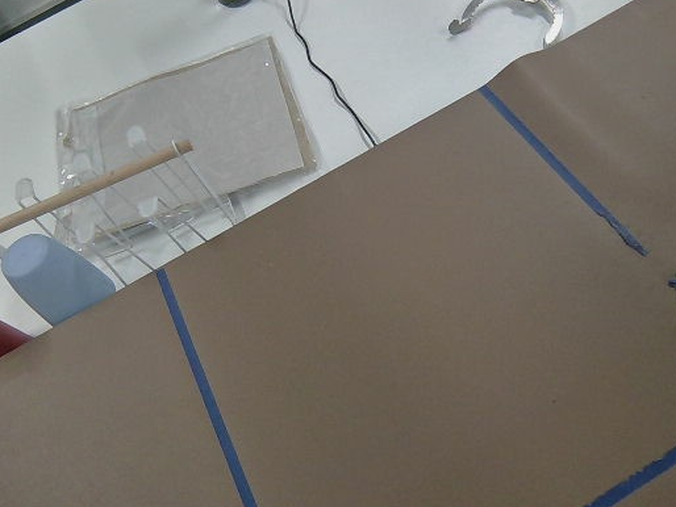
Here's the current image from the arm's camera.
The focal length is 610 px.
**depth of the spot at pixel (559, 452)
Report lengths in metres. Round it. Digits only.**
0.48

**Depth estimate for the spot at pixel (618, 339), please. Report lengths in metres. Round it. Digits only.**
0.51

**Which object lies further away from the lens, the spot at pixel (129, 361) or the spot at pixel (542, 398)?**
spot at pixel (129, 361)

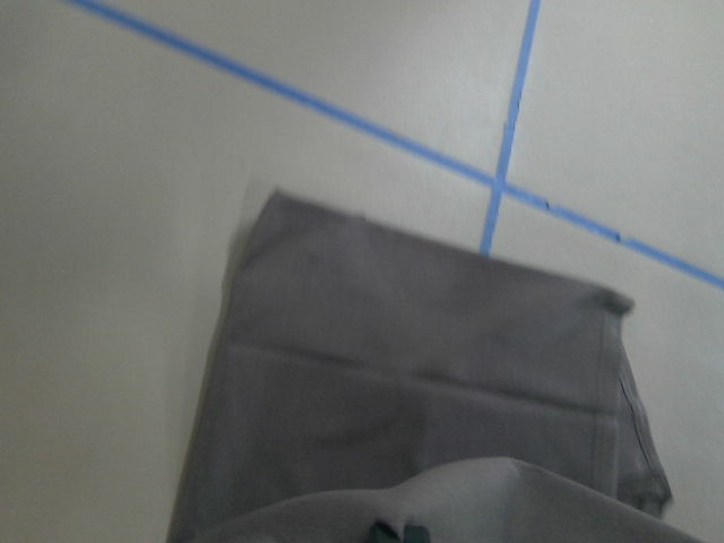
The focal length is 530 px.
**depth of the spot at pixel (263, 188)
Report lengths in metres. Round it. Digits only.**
0.38

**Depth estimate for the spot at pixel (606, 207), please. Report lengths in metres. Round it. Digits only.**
0.47

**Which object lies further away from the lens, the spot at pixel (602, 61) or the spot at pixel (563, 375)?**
spot at pixel (602, 61)

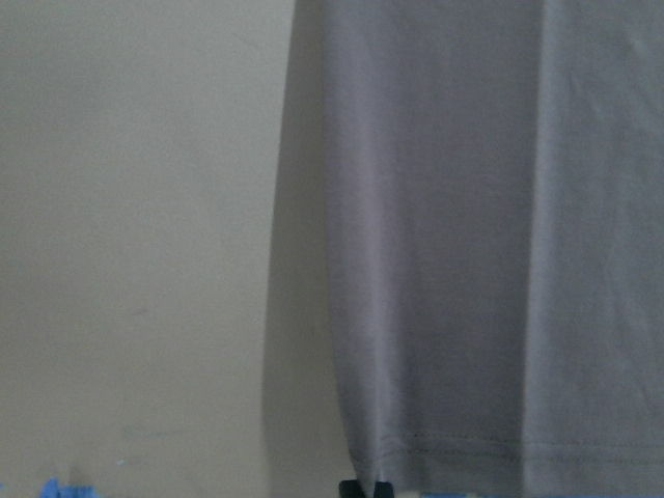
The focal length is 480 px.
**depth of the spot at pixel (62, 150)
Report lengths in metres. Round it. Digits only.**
0.17

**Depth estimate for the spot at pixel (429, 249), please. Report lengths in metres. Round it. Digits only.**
0.20

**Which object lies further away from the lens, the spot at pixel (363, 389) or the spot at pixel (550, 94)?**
spot at pixel (550, 94)

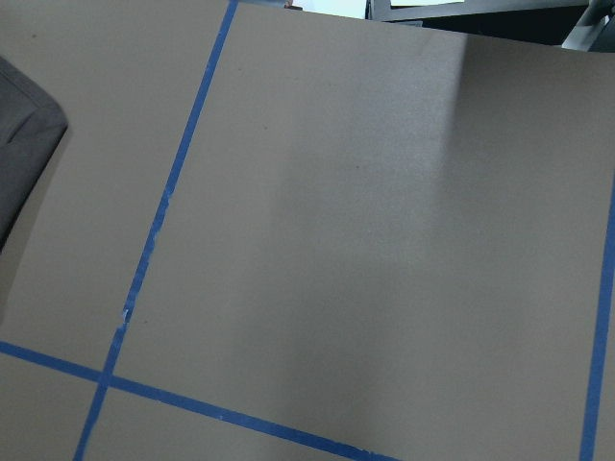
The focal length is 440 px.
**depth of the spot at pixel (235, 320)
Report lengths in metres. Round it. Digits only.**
0.40

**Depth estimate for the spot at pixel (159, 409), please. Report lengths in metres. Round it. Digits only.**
0.39

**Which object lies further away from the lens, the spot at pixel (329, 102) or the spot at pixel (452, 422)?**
spot at pixel (329, 102)

